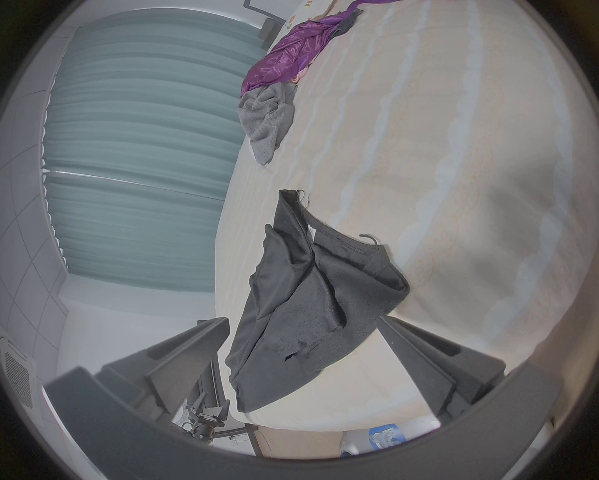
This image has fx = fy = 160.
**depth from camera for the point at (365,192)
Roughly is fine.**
The depth is 14 cm.

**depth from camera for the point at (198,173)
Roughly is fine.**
The depth is 135 cm.

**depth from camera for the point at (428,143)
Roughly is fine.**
The depth is 9 cm.

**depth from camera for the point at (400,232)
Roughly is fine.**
The depth is 11 cm.

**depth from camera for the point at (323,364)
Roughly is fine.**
The depth is 13 cm.

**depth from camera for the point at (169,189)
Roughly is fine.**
The depth is 131 cm.

